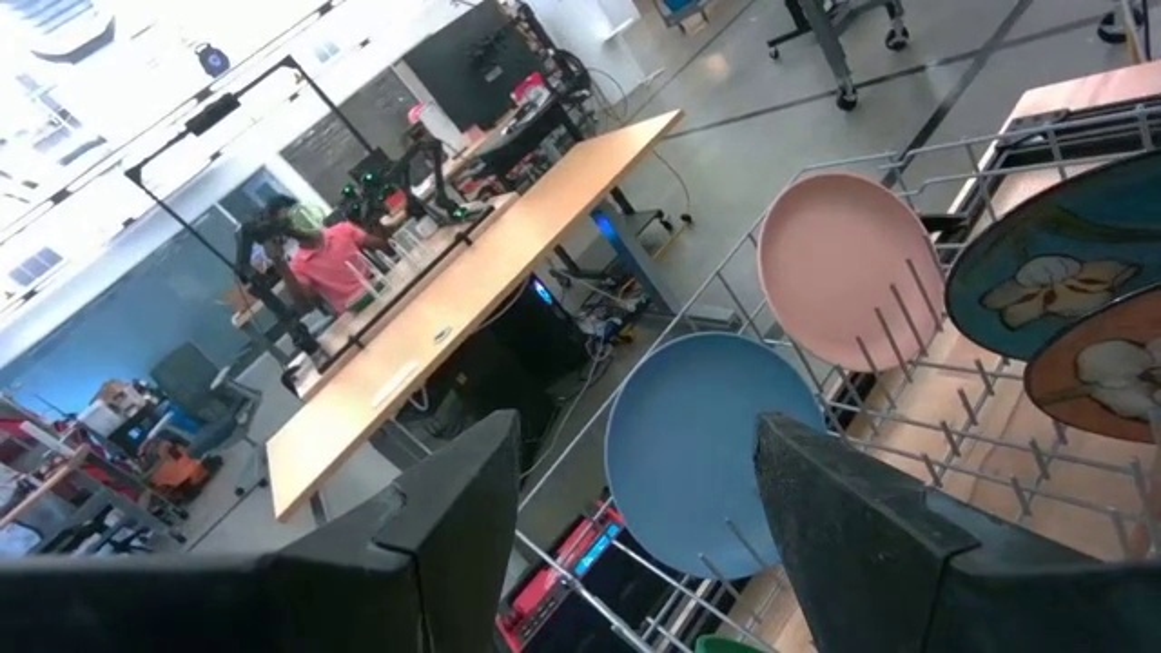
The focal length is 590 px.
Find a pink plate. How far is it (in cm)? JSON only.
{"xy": [844, 234], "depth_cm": 57.2}
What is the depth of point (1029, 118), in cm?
73.9
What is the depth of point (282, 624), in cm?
3.6
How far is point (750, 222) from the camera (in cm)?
280.3
